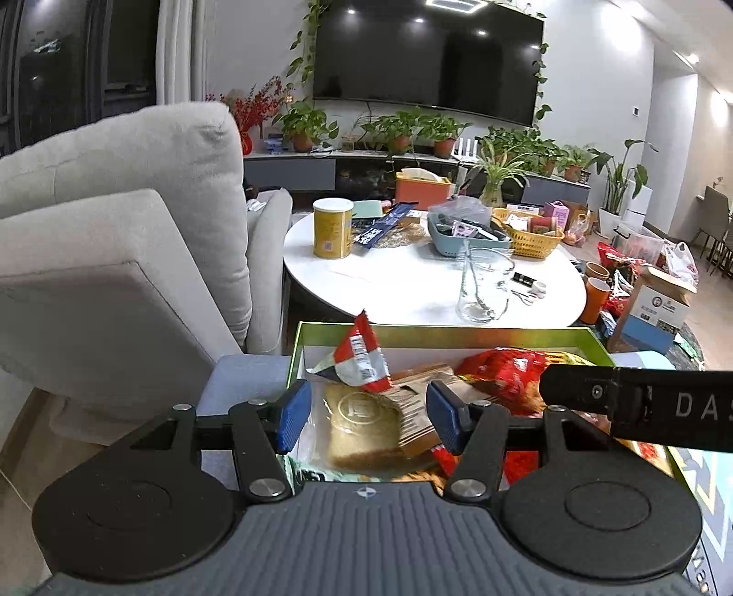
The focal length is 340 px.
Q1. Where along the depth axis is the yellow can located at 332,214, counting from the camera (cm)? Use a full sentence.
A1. Along the camera's viewing axis, the yellow can located at 332,214 is 68.4 cm out.

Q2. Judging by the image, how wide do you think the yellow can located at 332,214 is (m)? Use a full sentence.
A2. To grasp the yellow can located at 332,214, the gripper must open about 0.077 m.

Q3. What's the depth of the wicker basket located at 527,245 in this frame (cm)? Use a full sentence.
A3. From where the picture was taken, the wicker basket located at 527,245 is about 79.1 cm away.

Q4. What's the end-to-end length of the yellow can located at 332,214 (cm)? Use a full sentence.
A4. From one end to the other, the yellow can located at 332,214 is roughly 13.3 cm.

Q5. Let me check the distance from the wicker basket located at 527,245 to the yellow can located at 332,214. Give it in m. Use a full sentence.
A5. The wicker basket located at 527,245 and the yellow can located at 332,214 sit about 0.490 m from each other.

